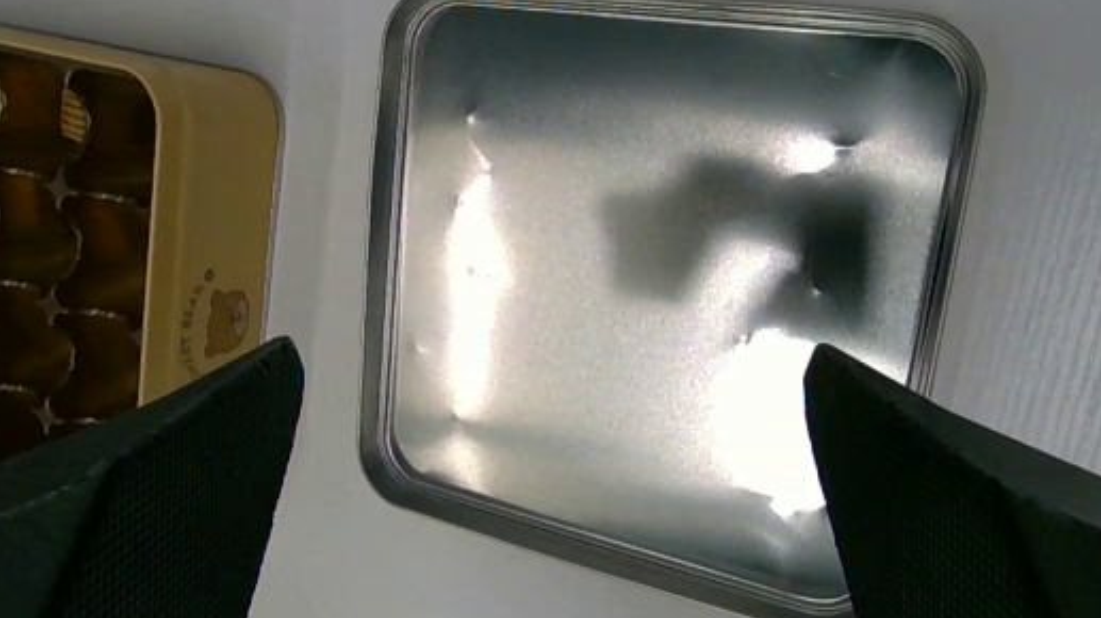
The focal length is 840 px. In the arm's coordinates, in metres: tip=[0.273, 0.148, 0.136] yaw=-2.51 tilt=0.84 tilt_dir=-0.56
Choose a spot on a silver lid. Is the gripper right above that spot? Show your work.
Silver lid: pixel (669, 282)
Where the gripper would land: (706, 279)
Offset right in the picture ~ -0.012 m
Offset up in the picture ~ -0.003 m
Picture right, in the arm's axes = (cos(yaw), sin(yaw)) = (cos(-2.51), sin(-2.51)) = (-0.807, -0.590)
Picture up, in the arm's axes = (-sin(yaw), cos(yaw)) = (0.590, -0.807)
Move = offset right * picture right + offset up * picture up = -0.012 * (-0.807, -0.590) + (-0.003) * (0.590, -0.807) = (0.008, 0.010) m
New position = tip + move = (0.273, 0.148) + (0.008, 0.010) = (0.281, 0.158) m
Distance to move = sqrt(0.008**2 + 0.010**2) = 0.013 m
Lined up (within 0.02 m)? 0.013 < 0.02, so yes
